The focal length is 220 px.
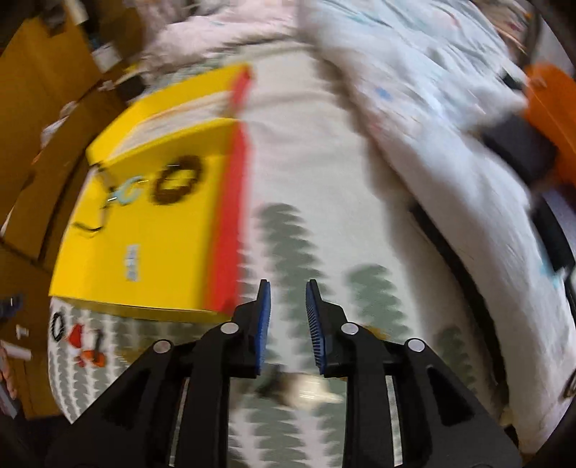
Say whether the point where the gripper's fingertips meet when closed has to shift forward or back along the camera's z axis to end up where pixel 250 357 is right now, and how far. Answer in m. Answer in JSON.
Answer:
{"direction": "back", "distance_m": 0.062}

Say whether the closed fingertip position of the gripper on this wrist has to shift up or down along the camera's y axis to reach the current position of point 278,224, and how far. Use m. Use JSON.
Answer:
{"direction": "up", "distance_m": 0.044}

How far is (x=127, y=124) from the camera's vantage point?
0.402 m

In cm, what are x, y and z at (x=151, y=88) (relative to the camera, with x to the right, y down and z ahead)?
(-52.4, -56.1, 62.6)

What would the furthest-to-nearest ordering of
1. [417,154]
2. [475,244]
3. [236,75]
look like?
[236,75] → [417,154] → [475,244]

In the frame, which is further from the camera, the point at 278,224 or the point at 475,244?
the point at 278,224

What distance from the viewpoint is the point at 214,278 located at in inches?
6.34

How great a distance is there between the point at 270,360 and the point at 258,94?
17.28 inches

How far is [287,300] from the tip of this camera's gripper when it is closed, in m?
0.079

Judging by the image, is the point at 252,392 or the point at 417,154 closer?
the point at 252,392

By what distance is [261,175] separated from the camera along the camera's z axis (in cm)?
28.7

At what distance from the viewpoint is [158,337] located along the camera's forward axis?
0.203 meters

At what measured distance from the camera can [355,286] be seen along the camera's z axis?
20.3cm

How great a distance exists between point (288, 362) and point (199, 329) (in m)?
0.093

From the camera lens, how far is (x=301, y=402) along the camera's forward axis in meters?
0.157

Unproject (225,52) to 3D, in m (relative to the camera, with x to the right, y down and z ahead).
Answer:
(-0.215, -0.654, 0.596)

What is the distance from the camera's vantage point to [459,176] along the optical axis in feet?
0.533

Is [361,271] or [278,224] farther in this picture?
[278,224]

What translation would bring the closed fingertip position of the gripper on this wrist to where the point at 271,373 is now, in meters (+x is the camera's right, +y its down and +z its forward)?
(-0.013, 0.093, 0.045)

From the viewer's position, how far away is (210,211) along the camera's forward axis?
0.265 m

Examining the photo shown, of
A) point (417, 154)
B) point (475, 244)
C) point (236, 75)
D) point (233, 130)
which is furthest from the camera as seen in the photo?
point (236, 75)

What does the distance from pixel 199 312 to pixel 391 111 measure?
1.066ft

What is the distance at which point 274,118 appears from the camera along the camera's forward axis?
13.52 inches

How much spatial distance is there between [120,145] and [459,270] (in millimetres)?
635

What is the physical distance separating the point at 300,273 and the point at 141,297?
19.2cm

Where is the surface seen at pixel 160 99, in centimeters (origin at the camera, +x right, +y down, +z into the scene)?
(-32.6, -34.4, 44.1)
